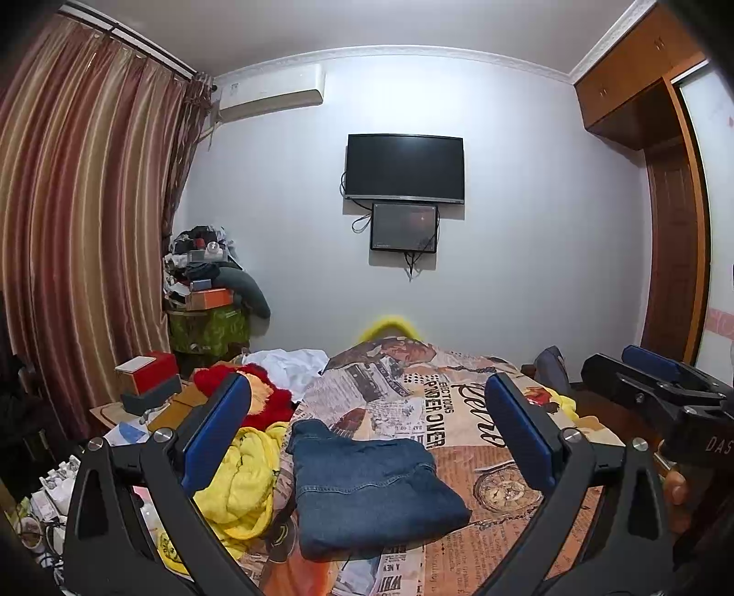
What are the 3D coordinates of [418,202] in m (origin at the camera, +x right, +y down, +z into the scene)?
(0.302, -0.559, 1.627)

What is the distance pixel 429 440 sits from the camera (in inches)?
21.95

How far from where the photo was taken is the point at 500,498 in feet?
1.156

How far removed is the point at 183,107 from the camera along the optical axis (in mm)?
1500

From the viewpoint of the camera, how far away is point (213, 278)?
1.520 m

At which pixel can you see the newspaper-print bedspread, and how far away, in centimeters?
[458,412], 62.9 centimeters

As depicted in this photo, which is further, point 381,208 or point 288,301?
point 288,301

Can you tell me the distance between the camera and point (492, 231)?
64.51 inches

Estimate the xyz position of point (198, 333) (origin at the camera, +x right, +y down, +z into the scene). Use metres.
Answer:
(-1.030, 0.236, 1.480)

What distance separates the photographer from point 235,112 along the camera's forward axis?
5.534ft

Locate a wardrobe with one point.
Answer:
[670,229]

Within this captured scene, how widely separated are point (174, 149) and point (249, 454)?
7.131 ft

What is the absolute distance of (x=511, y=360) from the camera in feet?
5.663

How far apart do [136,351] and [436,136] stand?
7.549 feet

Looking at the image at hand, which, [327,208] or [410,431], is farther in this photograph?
[327,208]

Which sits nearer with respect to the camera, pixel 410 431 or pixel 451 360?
pixel 410 431

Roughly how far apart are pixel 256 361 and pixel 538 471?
3.619ft

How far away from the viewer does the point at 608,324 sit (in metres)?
1.580

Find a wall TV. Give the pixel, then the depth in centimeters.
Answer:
[404,167], 159.4 centimeters

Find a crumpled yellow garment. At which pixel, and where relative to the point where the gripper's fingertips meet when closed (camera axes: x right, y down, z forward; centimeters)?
(242, 481), offset (-21.4, 28.2, 23.8)

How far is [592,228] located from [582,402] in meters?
1.262
